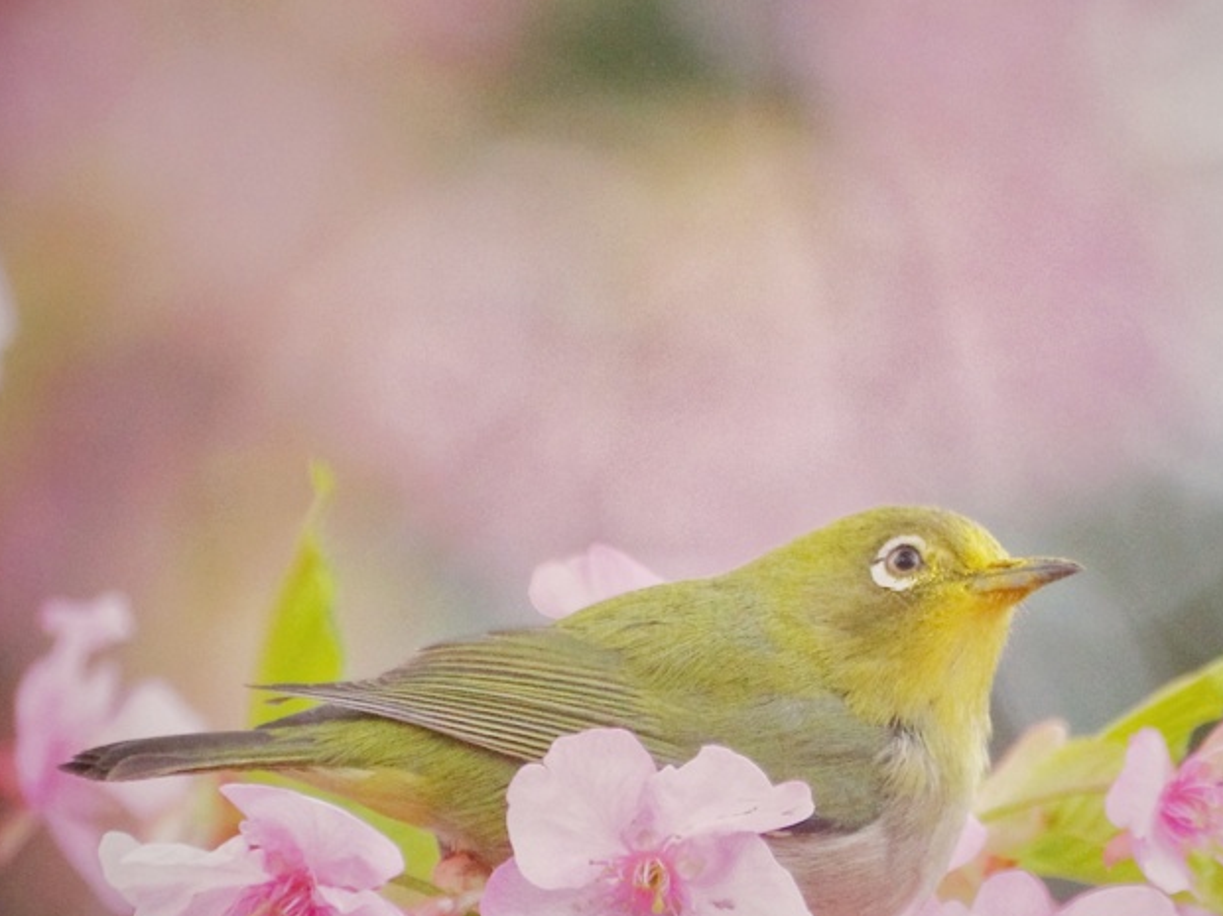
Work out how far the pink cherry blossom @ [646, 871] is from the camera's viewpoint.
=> approx. 9.1 in
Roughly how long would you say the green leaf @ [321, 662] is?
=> approx. 1.9 in
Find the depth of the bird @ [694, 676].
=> approx. 11.5 in
